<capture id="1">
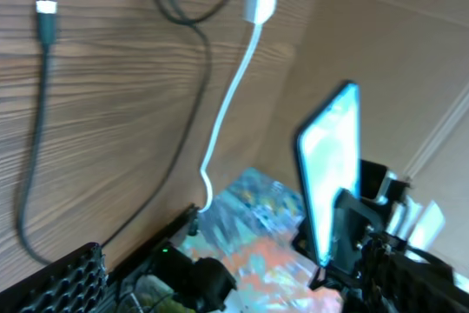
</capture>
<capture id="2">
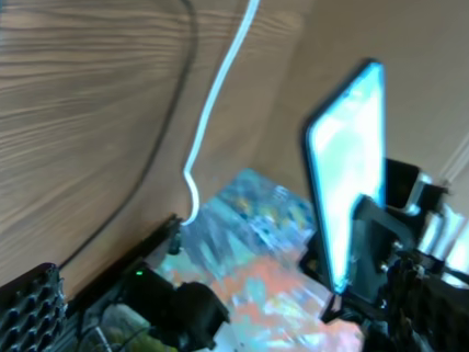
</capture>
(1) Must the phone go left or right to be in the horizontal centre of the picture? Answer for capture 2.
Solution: Left.
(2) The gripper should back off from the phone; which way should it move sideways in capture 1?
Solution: Left.
